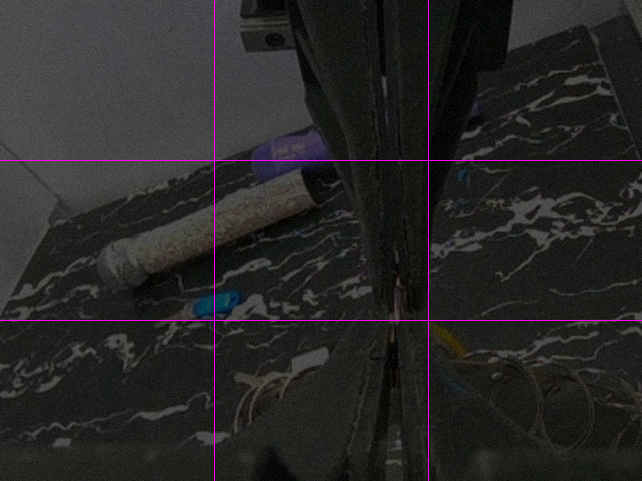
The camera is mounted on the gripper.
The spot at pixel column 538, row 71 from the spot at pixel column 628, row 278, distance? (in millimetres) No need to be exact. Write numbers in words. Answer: two hundred eighty-four millimetres
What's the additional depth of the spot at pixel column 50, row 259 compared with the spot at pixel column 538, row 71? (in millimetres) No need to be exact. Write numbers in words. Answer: two hundred twenty-one millimetres
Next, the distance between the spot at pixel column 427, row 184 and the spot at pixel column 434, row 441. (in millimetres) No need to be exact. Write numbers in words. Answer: eighty-eight millimetres
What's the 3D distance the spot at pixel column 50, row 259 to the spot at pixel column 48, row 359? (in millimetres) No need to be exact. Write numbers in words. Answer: one hundred ninety-one millimetres
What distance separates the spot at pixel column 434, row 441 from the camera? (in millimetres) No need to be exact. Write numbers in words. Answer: seventy-seven millimetres
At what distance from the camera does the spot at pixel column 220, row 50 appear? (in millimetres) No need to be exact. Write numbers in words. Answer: seven hundred seventy-three millimetres
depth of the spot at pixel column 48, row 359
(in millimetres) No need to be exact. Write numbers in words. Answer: seven hundred eighteen millimetres
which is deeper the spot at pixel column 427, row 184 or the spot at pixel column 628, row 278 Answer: the spot at pixel column 628, row 278
